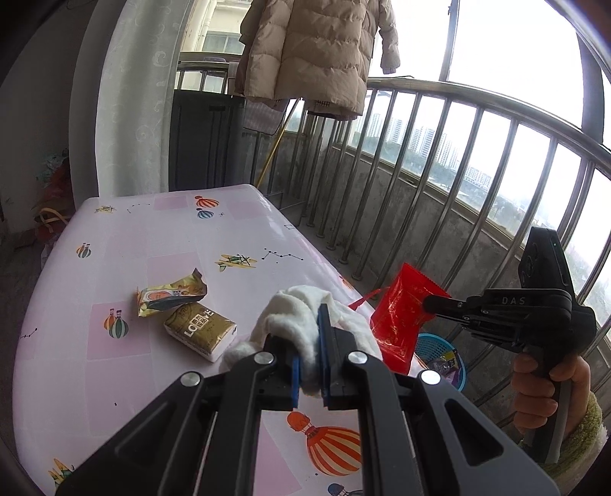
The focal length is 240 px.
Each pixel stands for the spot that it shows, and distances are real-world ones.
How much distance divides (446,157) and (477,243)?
360mm

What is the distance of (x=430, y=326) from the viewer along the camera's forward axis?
967 mm

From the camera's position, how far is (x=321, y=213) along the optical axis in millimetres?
1570

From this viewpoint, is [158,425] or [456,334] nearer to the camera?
[158,425]

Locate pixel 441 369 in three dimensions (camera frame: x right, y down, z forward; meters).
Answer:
(0.462, 0.384, 0.636)

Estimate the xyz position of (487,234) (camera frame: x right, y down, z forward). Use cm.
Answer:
(70.4, -8.6, 70.5)

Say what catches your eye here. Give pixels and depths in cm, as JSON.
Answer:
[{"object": "basket", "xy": [435, 343], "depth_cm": 68.4}, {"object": "desk", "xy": [114, 267], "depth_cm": 30.9}, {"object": "white cloth", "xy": [305, 320], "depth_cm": 10.1}]

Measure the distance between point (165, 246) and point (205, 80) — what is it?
4.507ft

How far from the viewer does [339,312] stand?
12.6 centimetres

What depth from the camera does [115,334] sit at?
0.219 m

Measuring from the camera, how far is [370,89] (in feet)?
3.211

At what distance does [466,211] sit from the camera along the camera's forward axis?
775 millimetres

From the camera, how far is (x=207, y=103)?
783mm

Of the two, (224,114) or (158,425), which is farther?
(224,114)

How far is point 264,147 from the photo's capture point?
1.559 m

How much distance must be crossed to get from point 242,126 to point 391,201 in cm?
78.5

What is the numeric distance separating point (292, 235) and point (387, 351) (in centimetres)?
36.0

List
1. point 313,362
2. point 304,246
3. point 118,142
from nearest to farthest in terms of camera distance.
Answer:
point 313,362
point 304,246
point 118,142
